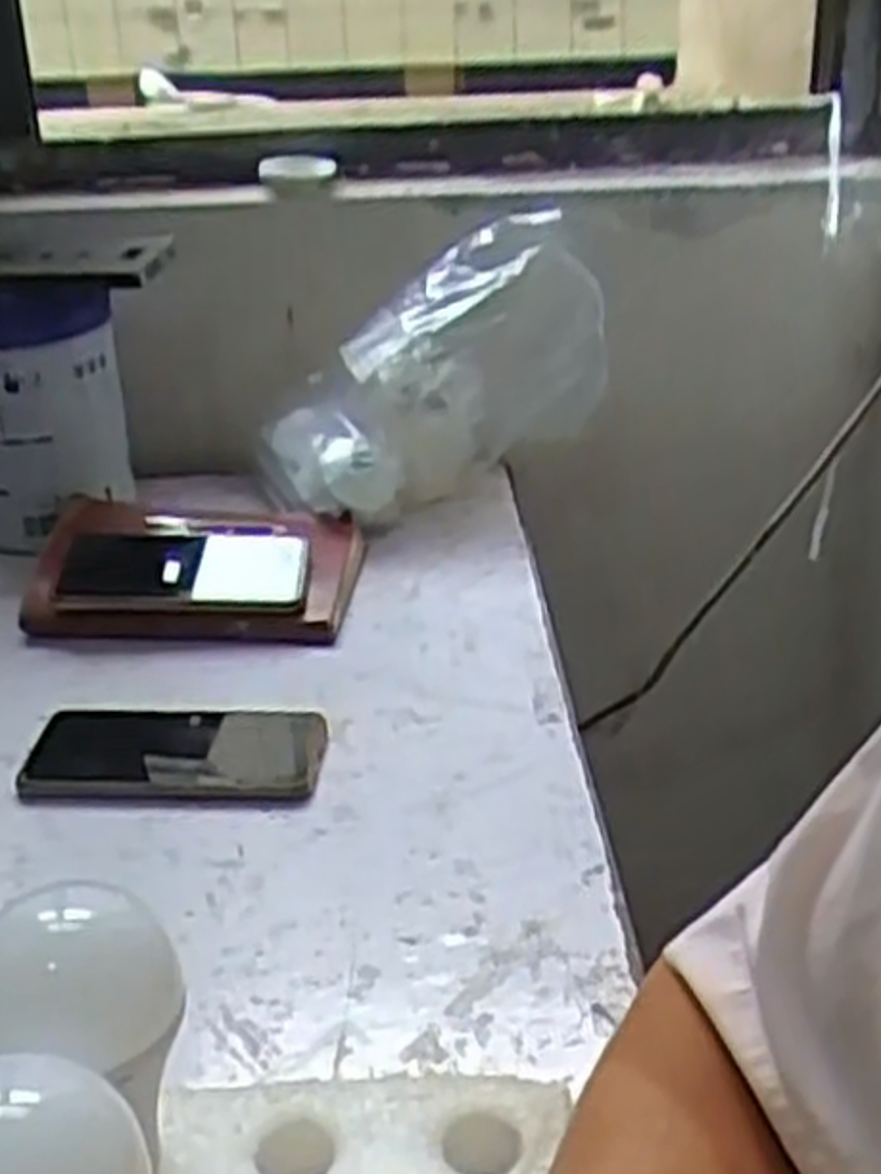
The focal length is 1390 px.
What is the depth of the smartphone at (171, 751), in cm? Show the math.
Edge pixels: (27, 755), (323, 757)
Real size across the view ≈ 16.7 cm
Size in the image = √((323 − 27)² + (757 − 755)²) = 296 px
Depth = focal length × real size ÷ size in the image = 1390 × 16.7 ÷ 296 = 78.4 cm
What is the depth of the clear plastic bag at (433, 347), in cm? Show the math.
Edge pixels: (261, 464), (603, 292)
Real size across the view ≈ 29.8 cm
Size in the image = √((603 − 261)² + (464 − 292)²) = 383 px
Depth = focal length × real size ÷ size in the image = 1390 × 29.8 ÷ 383 = 108.2 cm
